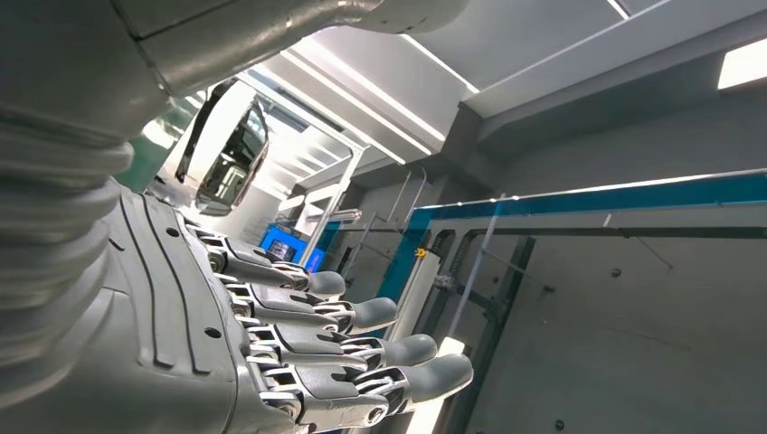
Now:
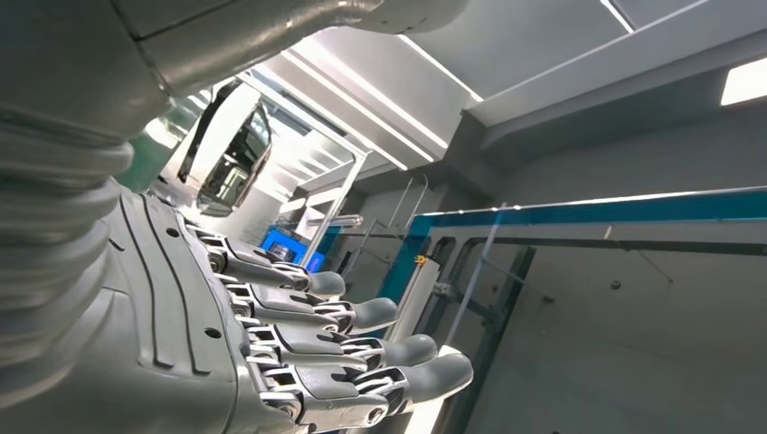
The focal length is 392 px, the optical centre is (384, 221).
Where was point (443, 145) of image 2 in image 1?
[441, 137]
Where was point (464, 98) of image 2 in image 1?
[461, 90]
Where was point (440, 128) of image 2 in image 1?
[437, 121]
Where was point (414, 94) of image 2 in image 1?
[410, 87]
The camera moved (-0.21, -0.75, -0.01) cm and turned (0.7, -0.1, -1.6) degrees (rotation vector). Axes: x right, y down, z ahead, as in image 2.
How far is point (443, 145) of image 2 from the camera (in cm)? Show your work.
Same point in image 1: (441, 137)
Lens distortion: small
Without the rotation = (441, 137) rotated by (-0.7, 0.1, 1.6) degrees = (444, 144)
Parallax in x = 444 - 443 = 1 px, too small to triangulate
Depth ~ 383.4 cm
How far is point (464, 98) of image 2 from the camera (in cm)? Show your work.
Same point in image 1: (461, 90)
Lens distortion: small
Without the rotation = (461, 90) rotated by (-0.7, 0.1, 1.6) degrees = (465, 97)
Parallax in x = 465 - 464 = 1 px, too small to triangulate
Depth ~ 383.2 cm
